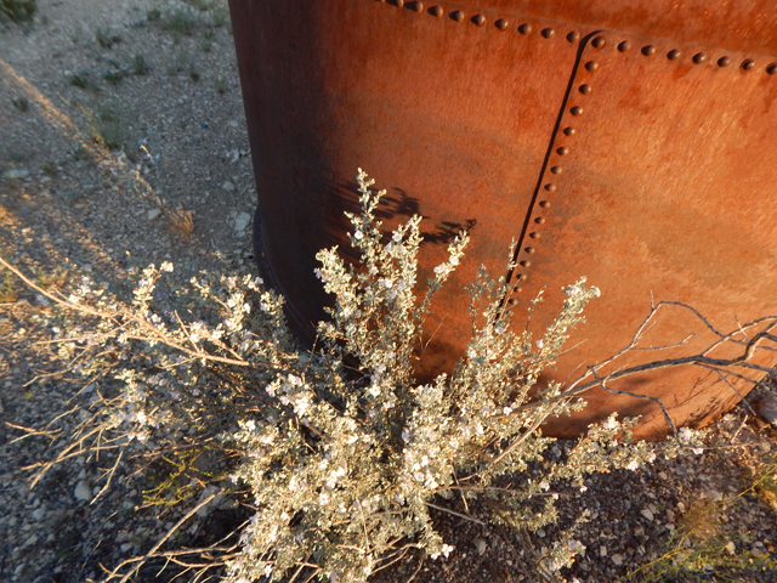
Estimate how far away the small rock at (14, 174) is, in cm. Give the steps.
Edges: (3, 174), (29, 173)
Physical size: about 26.3 cm
Apparent size = sqrt((29 - 3)^2 + (174 - 173)^2) = 26 px
Focal length: about 410 px
Depth = focal length * physical size / apparent size = 410 * 26.3 / 26 = 414.7 cm
